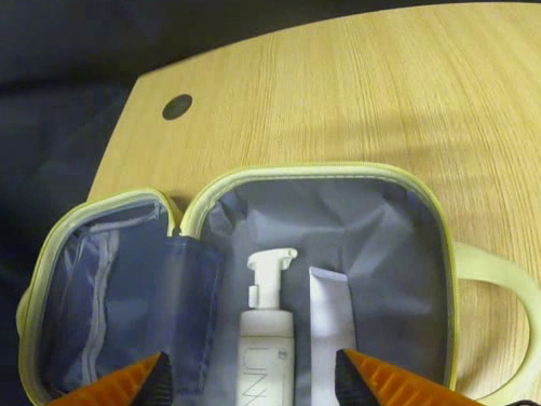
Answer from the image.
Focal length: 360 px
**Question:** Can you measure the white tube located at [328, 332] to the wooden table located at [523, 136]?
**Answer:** about 0.301 m

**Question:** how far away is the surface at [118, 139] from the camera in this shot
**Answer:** about 0.539 m

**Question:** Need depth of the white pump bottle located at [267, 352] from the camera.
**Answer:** about 0.236 m

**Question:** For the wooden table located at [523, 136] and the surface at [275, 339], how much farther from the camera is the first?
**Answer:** about 0.052 m

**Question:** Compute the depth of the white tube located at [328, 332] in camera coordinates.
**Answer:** about 0.242 m

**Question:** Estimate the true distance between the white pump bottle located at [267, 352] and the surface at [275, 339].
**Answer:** about 0.013 m

